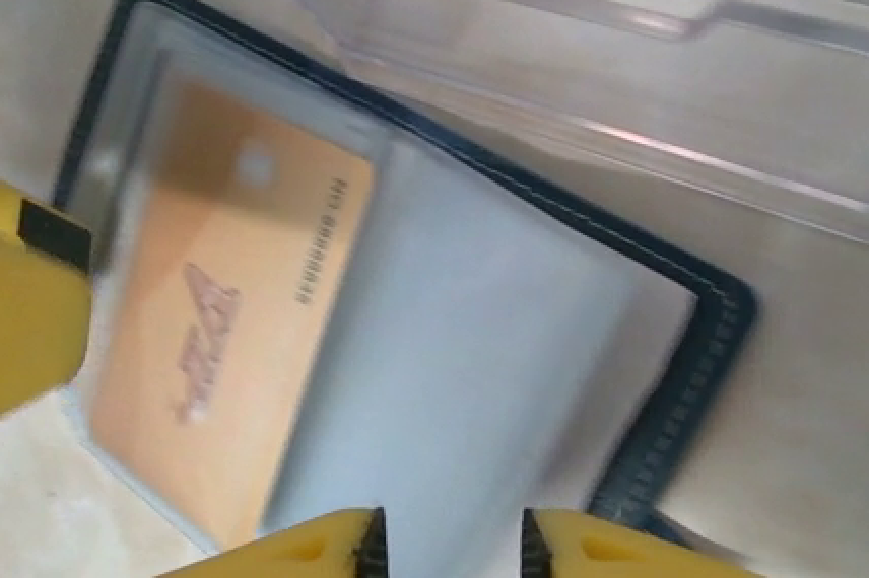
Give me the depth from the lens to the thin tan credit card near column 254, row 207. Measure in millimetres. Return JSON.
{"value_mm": 162}

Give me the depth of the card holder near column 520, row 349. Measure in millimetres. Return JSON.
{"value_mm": 145}

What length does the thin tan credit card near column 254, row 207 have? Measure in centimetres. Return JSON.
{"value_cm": 8.5}

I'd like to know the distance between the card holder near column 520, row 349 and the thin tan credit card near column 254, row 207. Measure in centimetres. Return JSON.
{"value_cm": 6.1}

